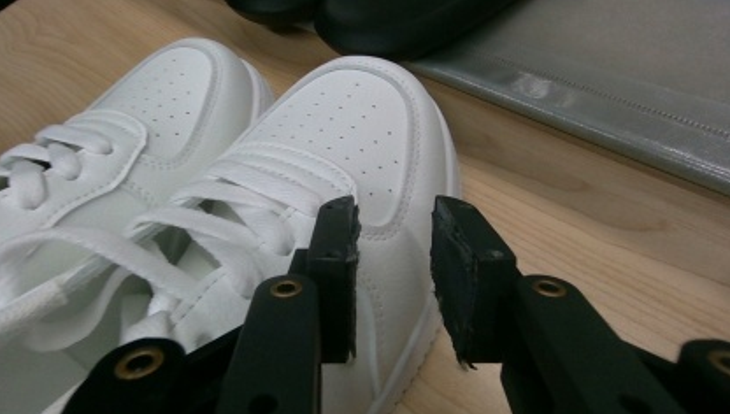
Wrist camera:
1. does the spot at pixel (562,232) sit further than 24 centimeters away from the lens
No
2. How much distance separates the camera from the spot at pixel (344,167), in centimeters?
13.3
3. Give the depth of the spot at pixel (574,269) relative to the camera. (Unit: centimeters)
15.9
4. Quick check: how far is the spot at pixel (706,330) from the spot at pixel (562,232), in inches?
2.3
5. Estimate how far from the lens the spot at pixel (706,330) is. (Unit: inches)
5.5
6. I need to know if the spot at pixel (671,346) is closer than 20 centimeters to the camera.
Yes
